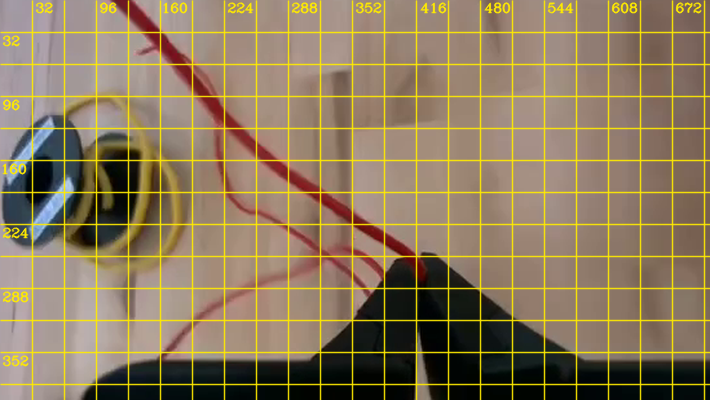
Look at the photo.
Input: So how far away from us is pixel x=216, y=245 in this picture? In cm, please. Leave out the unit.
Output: 22.1
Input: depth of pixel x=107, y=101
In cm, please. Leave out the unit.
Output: 26.4
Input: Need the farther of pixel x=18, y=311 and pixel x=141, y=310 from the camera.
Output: pixel x=18, y=311
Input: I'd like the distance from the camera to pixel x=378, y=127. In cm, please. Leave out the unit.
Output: 19.6
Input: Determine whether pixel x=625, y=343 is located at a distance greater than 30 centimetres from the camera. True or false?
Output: False
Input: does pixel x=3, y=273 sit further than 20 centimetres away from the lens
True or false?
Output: True
